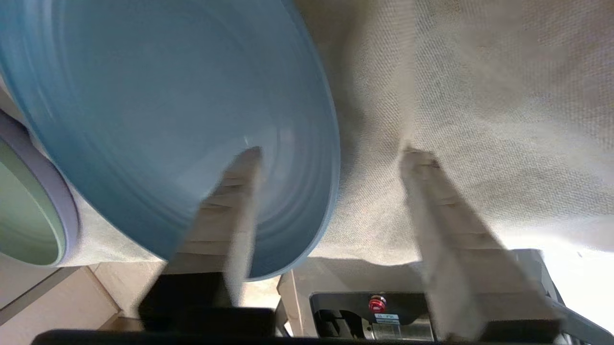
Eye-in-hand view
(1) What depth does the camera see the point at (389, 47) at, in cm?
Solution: 11.2 cm
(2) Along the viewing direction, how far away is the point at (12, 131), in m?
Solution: 0.210 m
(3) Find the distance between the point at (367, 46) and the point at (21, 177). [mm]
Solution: 250 mm
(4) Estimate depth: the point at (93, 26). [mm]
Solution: 149 mm
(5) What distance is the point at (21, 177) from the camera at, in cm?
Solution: 21.4 cm
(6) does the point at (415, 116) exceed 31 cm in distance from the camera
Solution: no
